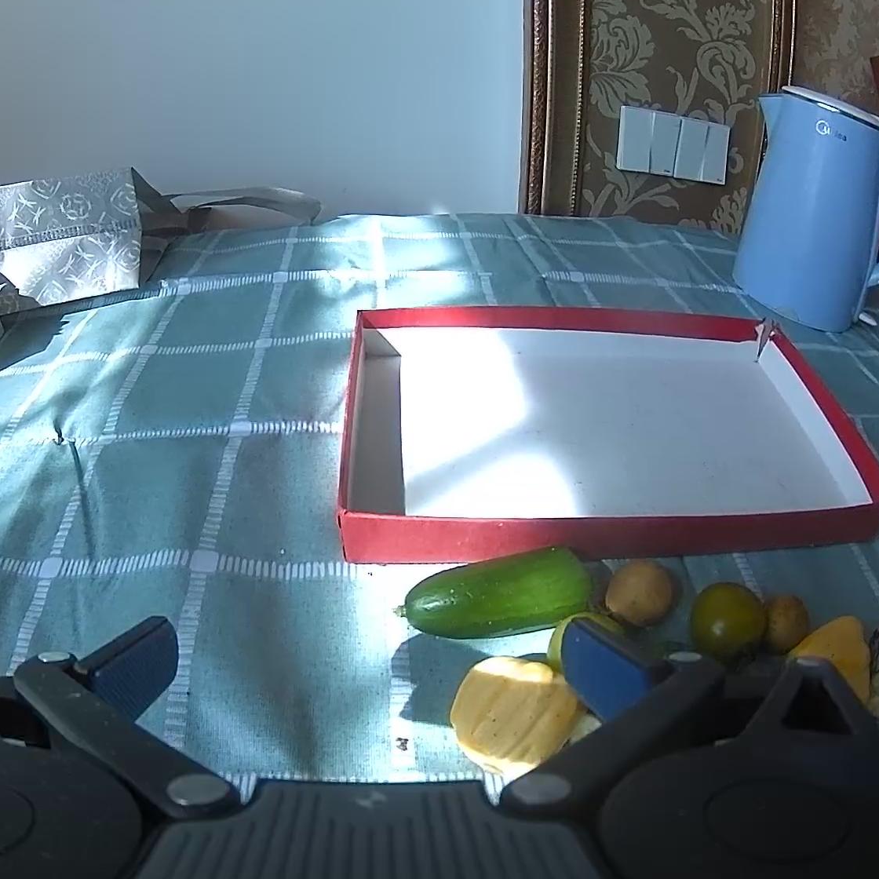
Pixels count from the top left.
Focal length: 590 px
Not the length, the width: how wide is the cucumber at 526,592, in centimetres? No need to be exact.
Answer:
about 3 cm
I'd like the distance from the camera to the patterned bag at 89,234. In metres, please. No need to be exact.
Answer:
about 0.47 m
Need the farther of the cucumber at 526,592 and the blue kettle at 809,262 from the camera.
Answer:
the blue kettle
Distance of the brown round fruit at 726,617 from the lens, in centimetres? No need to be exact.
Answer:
about 20 cm
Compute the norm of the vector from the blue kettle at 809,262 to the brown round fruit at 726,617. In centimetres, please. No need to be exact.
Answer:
about 43 cm
